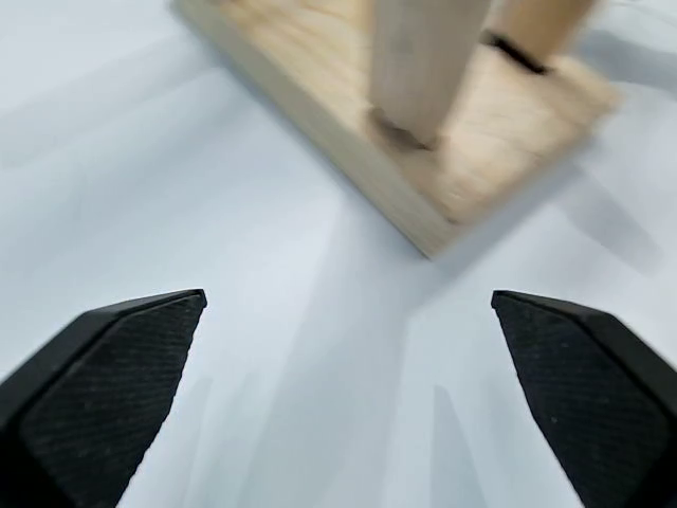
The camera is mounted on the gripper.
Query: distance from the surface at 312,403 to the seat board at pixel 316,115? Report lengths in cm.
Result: 12.9 cm
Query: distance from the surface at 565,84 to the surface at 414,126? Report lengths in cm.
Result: 9.4 cm
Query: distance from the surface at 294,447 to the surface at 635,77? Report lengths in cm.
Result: 31.0 cm
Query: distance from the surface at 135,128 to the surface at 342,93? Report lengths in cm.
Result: 11.0 cm
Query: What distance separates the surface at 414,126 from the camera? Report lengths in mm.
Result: 129 mm
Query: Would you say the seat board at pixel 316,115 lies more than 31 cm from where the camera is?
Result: no
